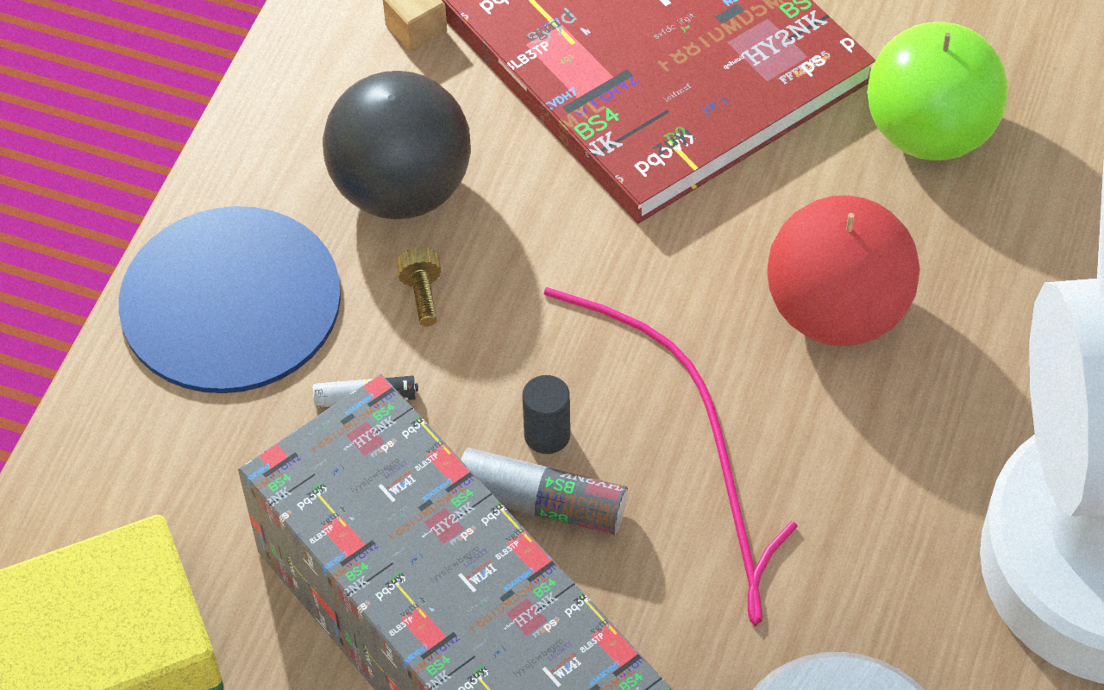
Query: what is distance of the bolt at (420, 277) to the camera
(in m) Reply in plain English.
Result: The camera is 1.071 meters from the bolt at (420, 277).
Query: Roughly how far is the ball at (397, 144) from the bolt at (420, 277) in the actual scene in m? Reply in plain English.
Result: Close to 0.061 meters.
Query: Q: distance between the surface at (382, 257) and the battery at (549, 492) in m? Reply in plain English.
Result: Best guess: 0.156 meters.
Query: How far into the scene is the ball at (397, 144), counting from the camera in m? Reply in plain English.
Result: Approximately 1.053 meters.
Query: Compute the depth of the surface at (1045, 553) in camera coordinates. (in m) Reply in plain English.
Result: Around 0.965 meters.
